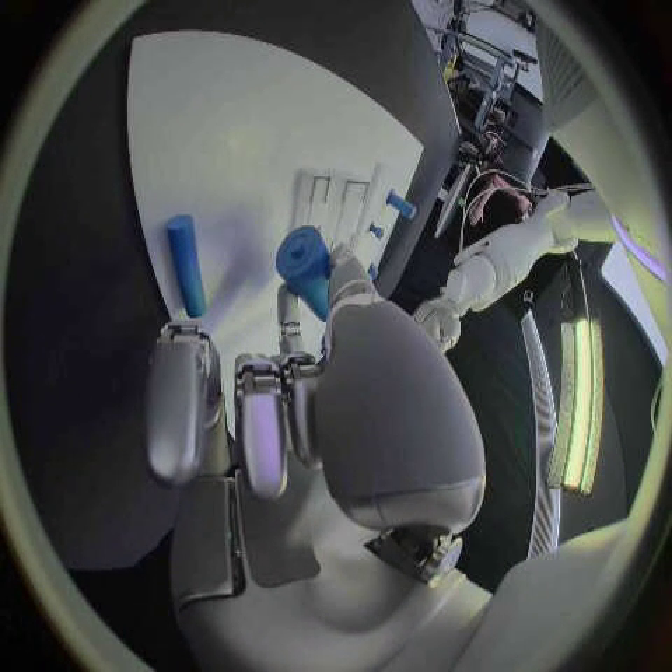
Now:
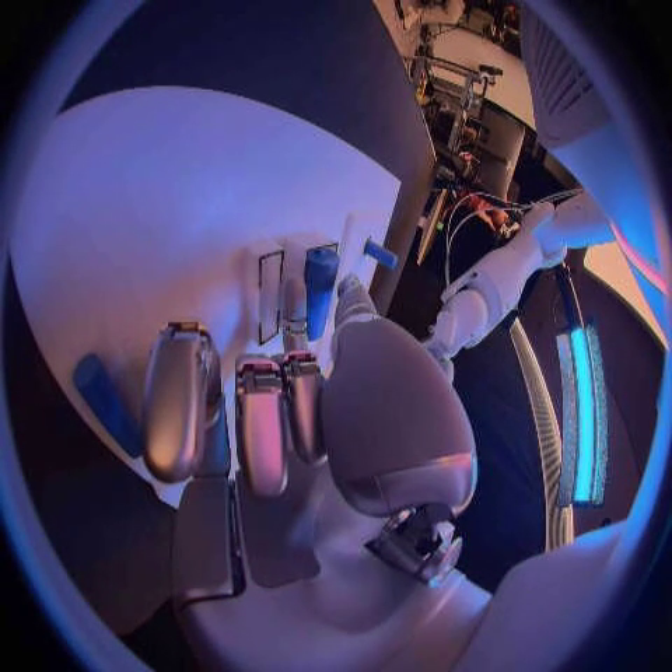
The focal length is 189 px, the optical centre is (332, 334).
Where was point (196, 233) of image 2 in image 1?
[272, 148]
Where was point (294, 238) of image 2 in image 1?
[335, 172]
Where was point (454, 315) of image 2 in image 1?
[464, 276]
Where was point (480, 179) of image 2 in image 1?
[502, 159]
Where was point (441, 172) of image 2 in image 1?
[464, 147]
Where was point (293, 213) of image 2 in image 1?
[336, 152]
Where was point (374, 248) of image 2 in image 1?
[396, 200]
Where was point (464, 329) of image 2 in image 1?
[472, 291]
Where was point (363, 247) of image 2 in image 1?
[386, 196]
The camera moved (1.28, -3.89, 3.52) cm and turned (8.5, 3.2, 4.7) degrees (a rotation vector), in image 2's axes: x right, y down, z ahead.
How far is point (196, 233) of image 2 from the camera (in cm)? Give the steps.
Match in image 1: (272, 148)
Lens distortion: too large to triangulate
Depth by eye ≈ 7.2 cm
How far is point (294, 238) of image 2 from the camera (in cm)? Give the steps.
Match in image 1: (335, 172)
Lens distortion: too large to triangulate
Depth by eye ≈ 13.1 cm
